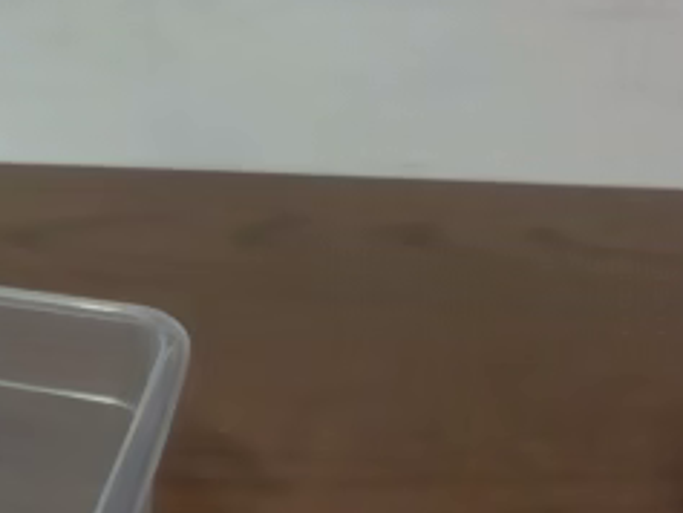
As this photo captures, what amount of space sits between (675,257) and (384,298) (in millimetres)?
173

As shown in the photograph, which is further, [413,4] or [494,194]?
[494,194]

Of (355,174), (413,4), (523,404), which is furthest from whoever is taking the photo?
(355,174)

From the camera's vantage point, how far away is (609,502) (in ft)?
1.236

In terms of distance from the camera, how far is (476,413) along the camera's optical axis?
415 millimetres

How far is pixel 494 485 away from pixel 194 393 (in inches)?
4.94

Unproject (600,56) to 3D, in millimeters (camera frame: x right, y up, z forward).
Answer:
(142, 114, 591)

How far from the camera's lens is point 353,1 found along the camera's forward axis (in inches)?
21.91

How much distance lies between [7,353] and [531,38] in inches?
15.80

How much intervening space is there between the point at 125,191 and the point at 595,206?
0.926 feet

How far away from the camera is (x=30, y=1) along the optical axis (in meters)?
0.534

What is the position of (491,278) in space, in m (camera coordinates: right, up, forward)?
(0.074, -0.012, 0.522)

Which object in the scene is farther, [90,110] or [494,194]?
[494,194]

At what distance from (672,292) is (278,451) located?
248 mm

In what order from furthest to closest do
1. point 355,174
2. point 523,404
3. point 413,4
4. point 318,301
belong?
point 355,174 → point 413,4 → point 318,301 → point 523,404

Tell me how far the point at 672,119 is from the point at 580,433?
0.271 metres

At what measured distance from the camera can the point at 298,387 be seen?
0.415 metres

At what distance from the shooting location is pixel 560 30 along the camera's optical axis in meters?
0.581

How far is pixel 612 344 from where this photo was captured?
1.566 feet

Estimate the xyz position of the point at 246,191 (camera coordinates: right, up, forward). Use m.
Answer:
(-0.060, 0.040, 0.582)

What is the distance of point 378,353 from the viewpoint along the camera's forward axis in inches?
17.55

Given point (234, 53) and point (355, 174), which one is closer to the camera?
point (234, 53)

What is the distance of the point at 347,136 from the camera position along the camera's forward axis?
597mm
